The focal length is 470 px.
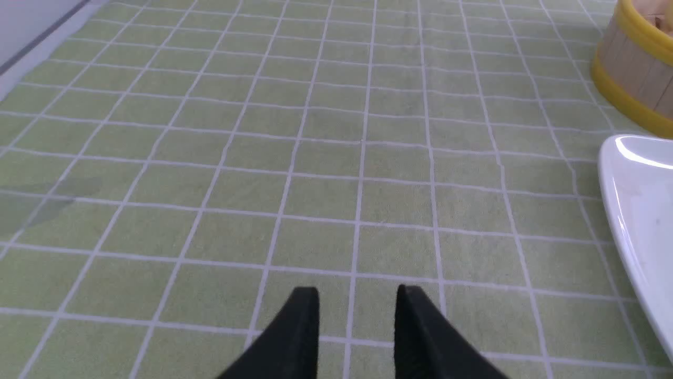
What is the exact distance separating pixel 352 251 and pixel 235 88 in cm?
20.0

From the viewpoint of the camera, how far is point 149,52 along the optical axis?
0.443m

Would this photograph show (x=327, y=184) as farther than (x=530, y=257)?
Yes

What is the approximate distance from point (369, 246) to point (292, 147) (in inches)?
4.21

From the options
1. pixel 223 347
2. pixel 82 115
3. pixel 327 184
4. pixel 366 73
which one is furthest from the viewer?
pixel 366 73

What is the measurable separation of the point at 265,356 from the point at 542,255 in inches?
9.44

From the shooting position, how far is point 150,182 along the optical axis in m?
0.318

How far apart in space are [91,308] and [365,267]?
147 millimetres

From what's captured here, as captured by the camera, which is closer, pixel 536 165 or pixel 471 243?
pixel 471 243

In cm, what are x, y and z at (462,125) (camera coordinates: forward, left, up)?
(37.4, -9.7, 5.6)

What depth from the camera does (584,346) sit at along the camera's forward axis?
0.241 m

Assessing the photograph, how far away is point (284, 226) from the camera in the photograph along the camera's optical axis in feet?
0.961

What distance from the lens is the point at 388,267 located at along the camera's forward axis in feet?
0.893

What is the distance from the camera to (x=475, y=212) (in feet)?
1.005

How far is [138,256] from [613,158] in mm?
304

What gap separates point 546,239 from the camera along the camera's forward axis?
29.1 centimetres

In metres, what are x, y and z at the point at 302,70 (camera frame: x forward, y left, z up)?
(0.429, 0.034, 0.113)

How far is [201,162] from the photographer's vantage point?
1.096 ft

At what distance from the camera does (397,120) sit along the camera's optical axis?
0.377 meters

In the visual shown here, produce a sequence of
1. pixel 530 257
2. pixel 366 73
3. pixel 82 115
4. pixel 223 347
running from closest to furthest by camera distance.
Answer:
pixel 223 347, pixel 530 257, pixel 82 115, pixel 366 73

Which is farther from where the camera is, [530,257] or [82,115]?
[82,115]

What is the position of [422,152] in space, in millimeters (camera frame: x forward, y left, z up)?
(348, -61, 31)

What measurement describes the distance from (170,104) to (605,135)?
0.344m
